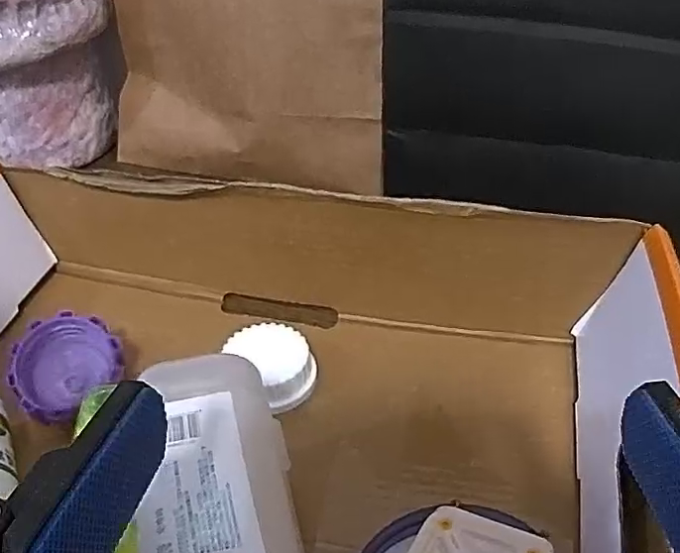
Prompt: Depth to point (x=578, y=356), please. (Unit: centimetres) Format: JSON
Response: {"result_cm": 24.7}

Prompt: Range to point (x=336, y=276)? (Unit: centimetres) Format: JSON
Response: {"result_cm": 27.4}

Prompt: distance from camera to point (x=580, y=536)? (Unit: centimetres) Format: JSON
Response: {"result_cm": 18.6}

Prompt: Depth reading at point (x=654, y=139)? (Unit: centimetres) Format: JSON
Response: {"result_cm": 26.8}

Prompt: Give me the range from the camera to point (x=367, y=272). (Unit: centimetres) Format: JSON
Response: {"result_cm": 26.7}

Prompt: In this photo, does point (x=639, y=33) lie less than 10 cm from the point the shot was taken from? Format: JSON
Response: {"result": false}

